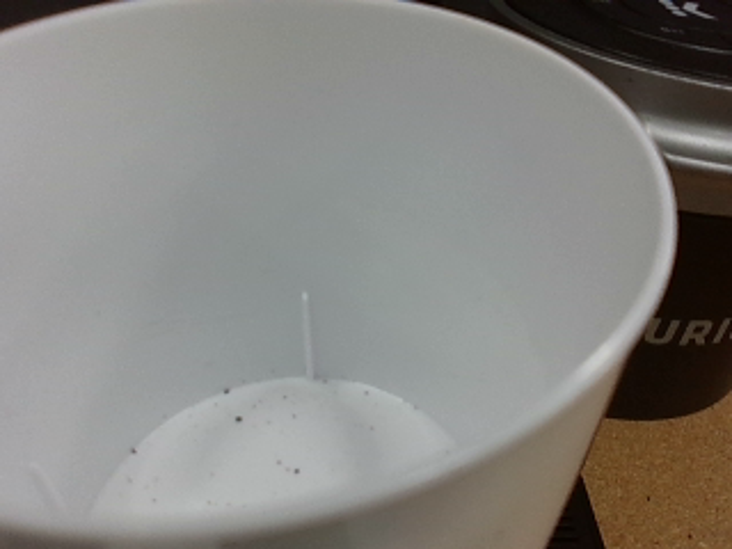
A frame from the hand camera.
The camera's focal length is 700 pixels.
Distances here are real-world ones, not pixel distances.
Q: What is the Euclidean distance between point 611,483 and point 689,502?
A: 48mm.
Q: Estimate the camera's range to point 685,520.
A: 431mm.
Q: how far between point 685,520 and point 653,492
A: 23mm.
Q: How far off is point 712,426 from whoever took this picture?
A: 497mm.
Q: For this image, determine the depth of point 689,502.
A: 443mm.
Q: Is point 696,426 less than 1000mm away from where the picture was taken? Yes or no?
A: Yes.
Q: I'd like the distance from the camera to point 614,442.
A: 476mm.
